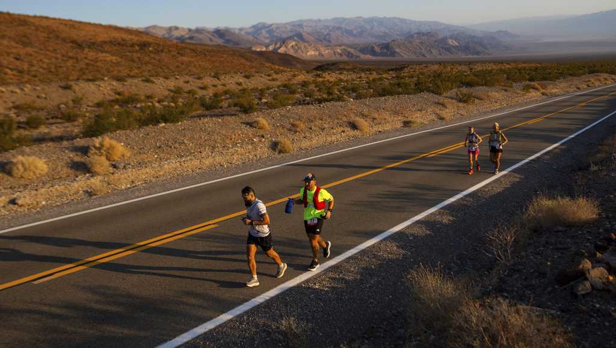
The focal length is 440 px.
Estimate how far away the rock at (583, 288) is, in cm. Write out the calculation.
Edge pixels: (573, 287), (592, 287)
Actual span ≈ 24.1 cm
Span in pixels = 592 - 573 = 19 px
Depth = focal length · actual span / span in pixels = 440 · 24.1 / 19 = 558.1 cm
